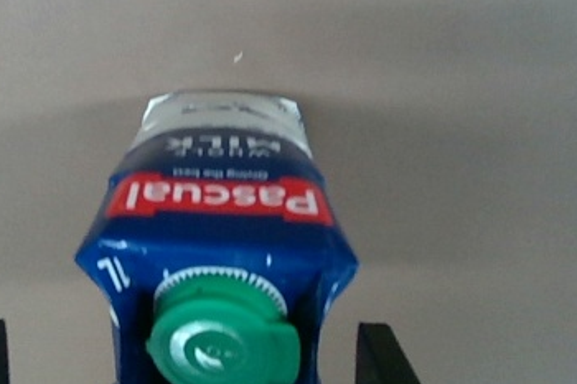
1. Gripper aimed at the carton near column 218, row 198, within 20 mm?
no
